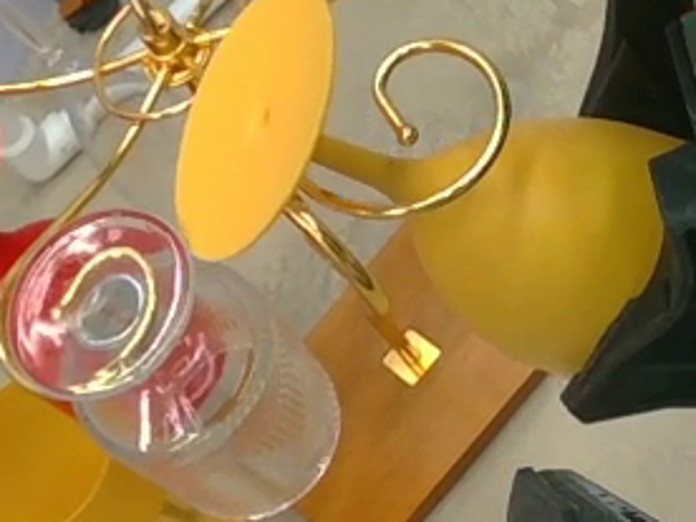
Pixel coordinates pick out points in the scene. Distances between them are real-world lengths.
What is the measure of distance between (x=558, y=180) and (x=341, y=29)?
47.3 centimetres

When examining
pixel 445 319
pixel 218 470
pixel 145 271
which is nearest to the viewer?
pixel 145 271

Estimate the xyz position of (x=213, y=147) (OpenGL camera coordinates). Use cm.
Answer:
(-3.8, 3.1, -29.7)

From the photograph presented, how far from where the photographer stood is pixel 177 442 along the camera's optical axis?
312 millimetres

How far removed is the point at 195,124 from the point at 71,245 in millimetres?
49

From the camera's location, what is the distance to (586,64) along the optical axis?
67.5 cm

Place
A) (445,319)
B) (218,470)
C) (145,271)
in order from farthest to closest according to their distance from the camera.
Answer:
1. (445,319)
2. (218,470)
3. (145,271)

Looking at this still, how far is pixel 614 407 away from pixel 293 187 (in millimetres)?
133

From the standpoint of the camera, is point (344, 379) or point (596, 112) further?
point (344, 379)

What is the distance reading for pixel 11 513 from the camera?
1.627ft

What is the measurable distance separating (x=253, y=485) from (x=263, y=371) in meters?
0.04

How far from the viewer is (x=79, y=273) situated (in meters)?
0.30

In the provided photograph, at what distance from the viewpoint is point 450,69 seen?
2.322 feet

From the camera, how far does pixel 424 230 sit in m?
0.33

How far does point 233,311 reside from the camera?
316 mm

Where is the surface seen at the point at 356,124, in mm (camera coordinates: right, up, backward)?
(4, 89, -715)

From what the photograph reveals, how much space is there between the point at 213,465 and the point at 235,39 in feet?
0.41

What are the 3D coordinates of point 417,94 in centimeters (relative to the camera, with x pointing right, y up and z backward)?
(4.3, 10.7, -70.9)

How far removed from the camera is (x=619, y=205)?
306 millimetres

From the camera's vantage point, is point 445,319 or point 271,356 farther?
point 445,319

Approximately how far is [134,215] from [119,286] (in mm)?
22

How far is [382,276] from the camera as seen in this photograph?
638 mm
